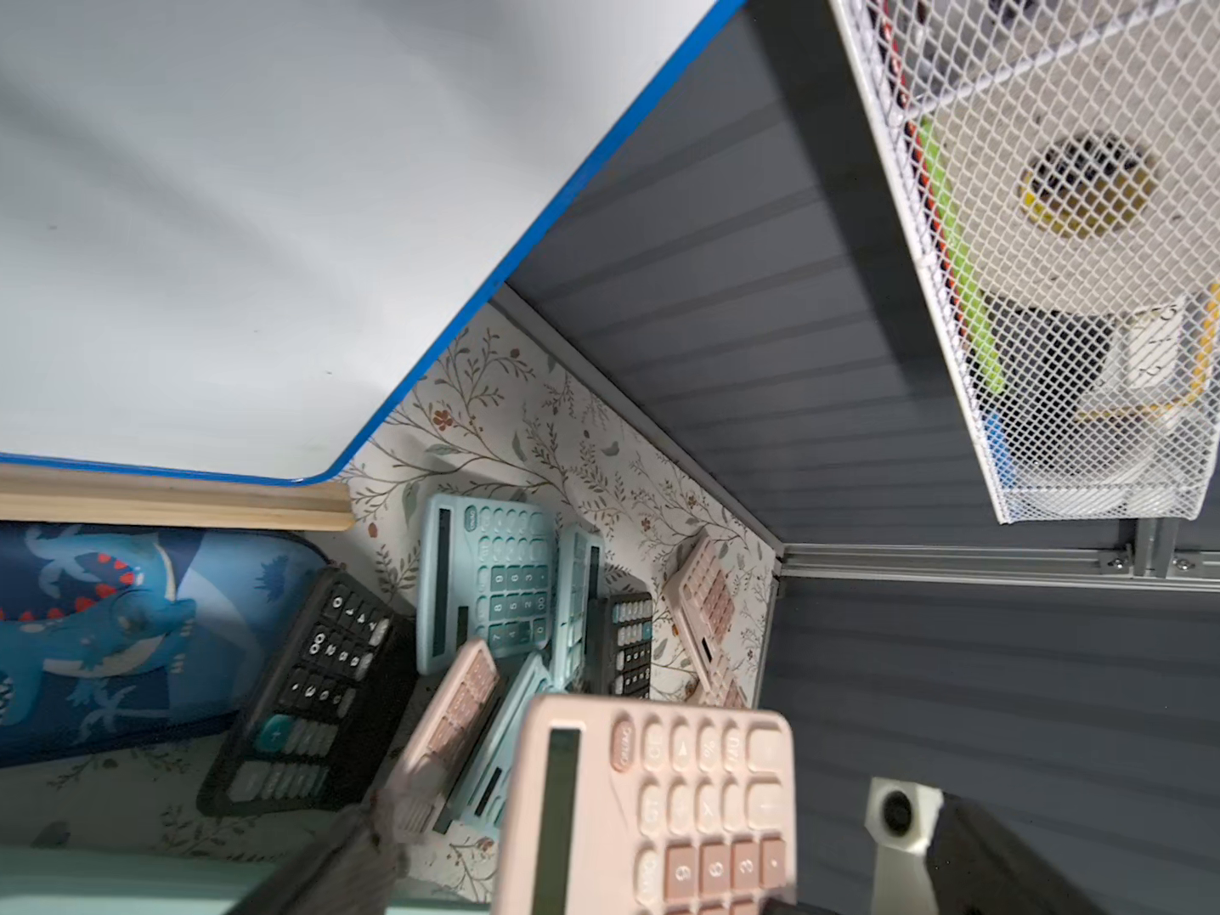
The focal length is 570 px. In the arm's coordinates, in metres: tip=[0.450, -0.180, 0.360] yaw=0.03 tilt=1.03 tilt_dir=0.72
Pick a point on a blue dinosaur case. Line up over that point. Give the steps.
Blue dinosaur case: at (29, 642)
Going straight down, the gripper lands at: (165, 665)
Gap right in the image: about -0.048 m
Gap up in the image: about 0.015 m
Image right, in the arm's axes = (cos(yaw), sin(yaw)) = (cos(0.03), sin(0.03)) = (1.000, 0.030)
Image up, in the arm's axes = (-sin(yaw), cos(yaw)) = (-0.030, 1.000)
Move = gap right * image right + gap up * image up = -0.048 * (1.000, 0.030) + 0.015 * (-0.030, 1.000) = (-0.048, 0.014) m
Goal = tip + move = (0.450, -0.180) + (-0.048, 0.014) = (0.402, -0.166) m
Distance to move = sqrt((-0.048)^2 + 0.014^2) = 0.050 m
Lined up already (within 0.02 m)? 0.050 >= 0.02, so no
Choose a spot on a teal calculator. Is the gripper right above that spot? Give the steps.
Teal calculator: at (488, 543)
Going straight down, the gripper lands at: (165, 665)
Gap right in the image: about 0.195 m
Gap up in the image: about 0.065 m
Image right, in the arm's axes = (cos(yaw), sin(yaw)) = (cos(0.03), sin(0.03)) = (1.000, 0.030)
Image up, in the arm's axes = (-sin(yaw), cos(yaw)) = (-0.030, 1.000)
Move = gap right * image right + gap up * image up = 0.195 * (1.000, 0.030) + 0.065 * (-0.030, 1.000) = (0.193, 0.071) m
Goal = tip + move = (0.450, -0.180) + (0.193, 0.071) = (0.643, -0.109) m
Distance to move = sqrt(0.193^2 + 0.071^2) = 0.206 m
Lined up (within 0.02 m)? 0.206 >= 0.02, so no
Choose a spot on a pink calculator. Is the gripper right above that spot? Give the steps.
Pink calculator: at (652, 794)
Going straight down, the gripper lands at: (165, 665)
Gap right in the image: about 0.094 m
Gap up in the image: about -0.035 m
Image right, in the arm's axes = (cos(yaw), sin(yaw)) = (cos(0.03), sin(0.03)) = (1.000, 0.030)
Image up, in the arm's axes = (-sin(yaw), cos(yaw)) = (-0.030, 1.000)
Move = gap right * image right + gap up * image up = 0.094 * (1.000, 0.030) + (-0.035) * (-0.030, 1.000) = (0.095, -0.032) m
Goal = tip + move = (0.450, -0.180) + (0.095, -0.032) = (0.545, -0.212) m
Distance to move = sqrt(0.095^2 + (-0.032)^2) = 0.100 m
Lined up (within 0.02 m)? 0.100 >= 0.02, so no
